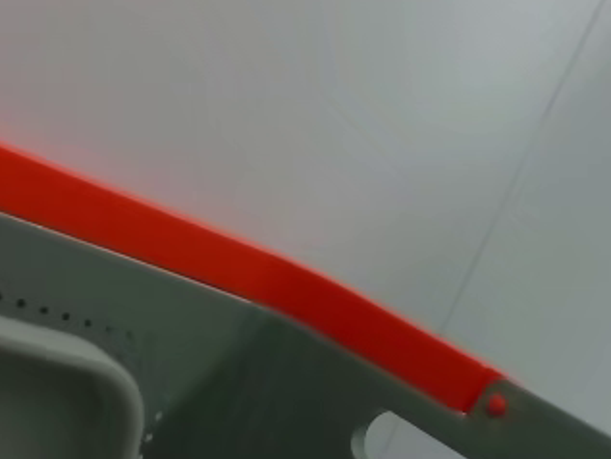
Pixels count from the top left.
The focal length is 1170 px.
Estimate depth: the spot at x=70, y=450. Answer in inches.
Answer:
Somewhere near 7.1in.
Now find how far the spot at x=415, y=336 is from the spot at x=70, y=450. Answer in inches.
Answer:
Estimated: 12.8in.
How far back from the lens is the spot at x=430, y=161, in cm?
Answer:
The spot at x=430, y=161 sits about 60.5cm away.
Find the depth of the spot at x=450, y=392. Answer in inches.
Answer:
18.8in.
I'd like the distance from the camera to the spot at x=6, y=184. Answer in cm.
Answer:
44.5cm from the camera.
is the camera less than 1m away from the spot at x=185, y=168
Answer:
Yes
